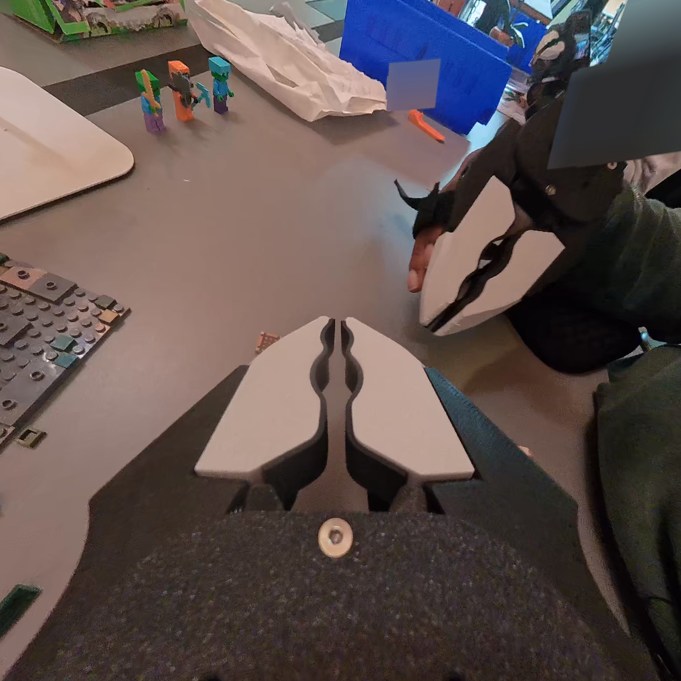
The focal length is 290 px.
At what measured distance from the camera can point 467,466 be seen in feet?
0.214

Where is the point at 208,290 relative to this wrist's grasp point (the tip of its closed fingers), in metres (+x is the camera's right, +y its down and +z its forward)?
(-0.096, -0.028, 0.065)

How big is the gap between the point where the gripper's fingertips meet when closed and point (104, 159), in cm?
25.2

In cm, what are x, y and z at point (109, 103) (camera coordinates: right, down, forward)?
(-22.1, -22.7, 27.4)

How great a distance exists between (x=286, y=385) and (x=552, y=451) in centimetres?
25.0

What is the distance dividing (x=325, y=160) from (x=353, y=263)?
160 mm

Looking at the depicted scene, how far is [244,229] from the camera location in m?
0.248

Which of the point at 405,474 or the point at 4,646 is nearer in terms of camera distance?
the point at 405,474

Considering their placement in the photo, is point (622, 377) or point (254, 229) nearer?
point (254, 229)

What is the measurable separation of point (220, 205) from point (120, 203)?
7.4cm

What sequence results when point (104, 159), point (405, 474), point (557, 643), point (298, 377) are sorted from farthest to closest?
point (104, 159)
point (298, 377)
point (405, 474)
point (557, 643)

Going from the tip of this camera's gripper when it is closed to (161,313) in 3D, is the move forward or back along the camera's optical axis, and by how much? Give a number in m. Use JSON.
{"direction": "forward", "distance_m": 0.046}

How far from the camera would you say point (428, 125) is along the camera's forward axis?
18.37 inches

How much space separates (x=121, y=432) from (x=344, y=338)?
0.133 meters

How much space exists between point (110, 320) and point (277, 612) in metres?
0.192

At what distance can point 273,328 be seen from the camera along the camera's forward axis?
0.688 ft

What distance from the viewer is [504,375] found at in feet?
0.843

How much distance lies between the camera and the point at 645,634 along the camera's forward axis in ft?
0.587

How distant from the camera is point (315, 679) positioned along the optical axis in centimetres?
3.6

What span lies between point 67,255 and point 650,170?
2.779ft

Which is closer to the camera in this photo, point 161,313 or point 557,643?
point 557,643

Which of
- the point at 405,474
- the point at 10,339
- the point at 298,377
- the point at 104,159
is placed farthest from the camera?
the point at 104,159

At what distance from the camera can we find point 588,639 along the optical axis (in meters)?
0.039

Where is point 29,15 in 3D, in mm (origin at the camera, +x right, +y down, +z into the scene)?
(-307, -321, 282)

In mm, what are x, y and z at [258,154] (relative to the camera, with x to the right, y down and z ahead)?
(-87, -198, 304)

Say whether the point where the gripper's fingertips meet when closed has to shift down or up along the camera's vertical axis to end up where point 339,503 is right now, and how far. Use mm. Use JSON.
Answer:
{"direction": "down", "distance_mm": 105}

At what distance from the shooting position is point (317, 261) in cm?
25.5
